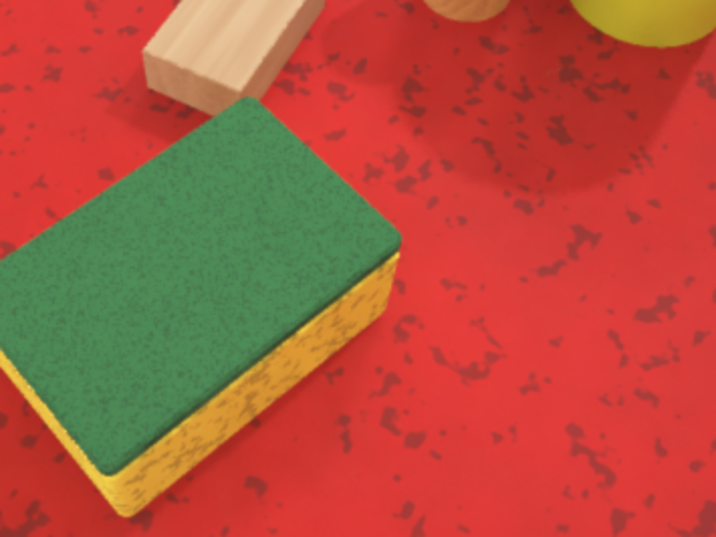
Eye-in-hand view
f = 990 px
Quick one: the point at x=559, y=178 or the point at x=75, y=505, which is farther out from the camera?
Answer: the point at x=559, y=178
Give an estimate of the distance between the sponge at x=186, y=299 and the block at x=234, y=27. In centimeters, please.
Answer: 10.9 centimeters
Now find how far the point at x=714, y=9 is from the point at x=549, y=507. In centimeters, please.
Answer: 16.8 centimeters
